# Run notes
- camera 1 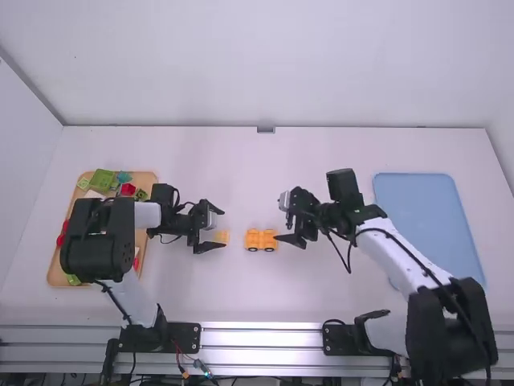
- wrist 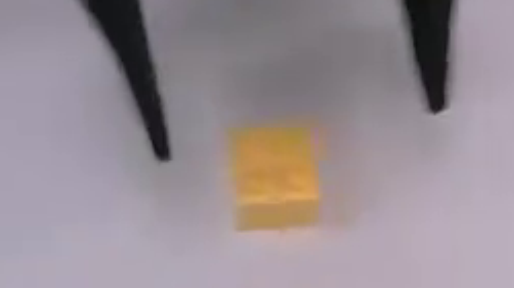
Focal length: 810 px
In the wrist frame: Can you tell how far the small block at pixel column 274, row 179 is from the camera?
About 30.2 centimeters.

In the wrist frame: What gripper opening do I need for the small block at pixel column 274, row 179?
About 3.3 centimeters.

